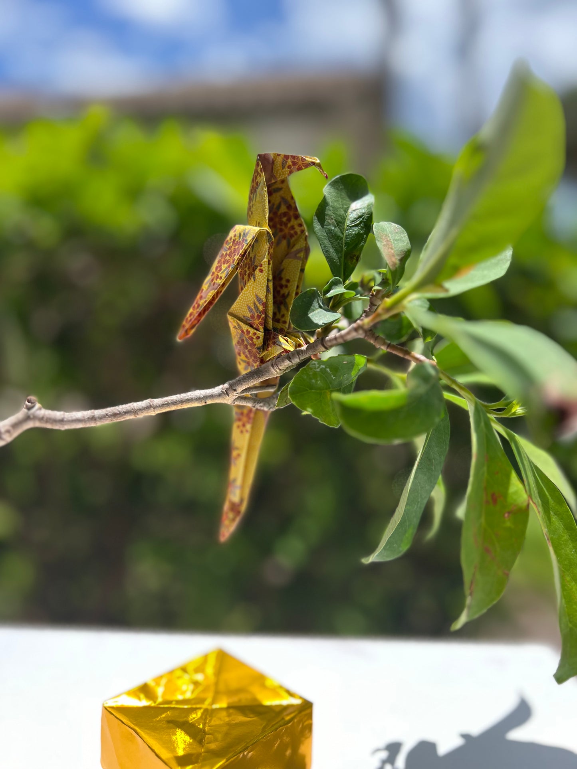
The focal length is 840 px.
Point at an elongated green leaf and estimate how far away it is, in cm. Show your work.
Position in the image: (489, 519)
Edges: (478, 616), (480, 404)
Size in the image = √((480 - 478)² + (616 - 404)²) = 212 px
Actual size ≈ 5.4 cm
Distance = focal length · actual size / size in the image = 840 · 5.4 / 212 = 21.4 cm
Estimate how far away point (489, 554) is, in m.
0.210
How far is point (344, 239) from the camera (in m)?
0.241
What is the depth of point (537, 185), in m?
0.176
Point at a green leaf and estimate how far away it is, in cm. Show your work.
Position in the image: (498, 180)
Edges: (438, 284), (550, 89)
Size in the image = √((550 - 438)² + (284 - 89)²) = 225 px
Actual size ≈ 4.8 cm
Distance = focal length · actual size / size in the image = 840 · 4.8 / 225 = 17.9 cm
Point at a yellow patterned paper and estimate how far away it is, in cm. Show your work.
Position in the image: (258, 301)
Edges: (225, 537), (274, 153)
Size in the image = √((274 - 225)² + (537 - 153)²) = 387 px
Actual size ≈ 11.6 cm
Distance = focal length · actual size / size in the image = 840 · 11.6 / 387 = 25.2 cm
